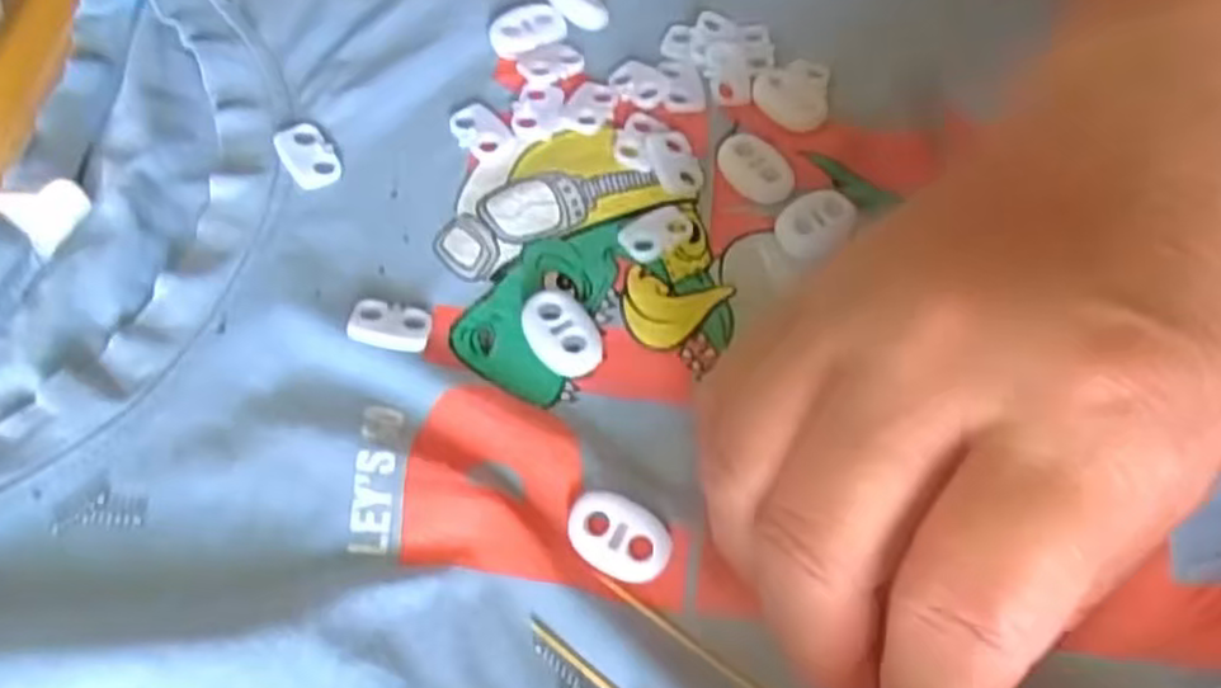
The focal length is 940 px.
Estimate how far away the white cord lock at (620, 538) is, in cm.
19.4
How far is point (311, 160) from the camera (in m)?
0.238
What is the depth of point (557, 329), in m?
0.216
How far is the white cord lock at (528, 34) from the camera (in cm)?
26.3
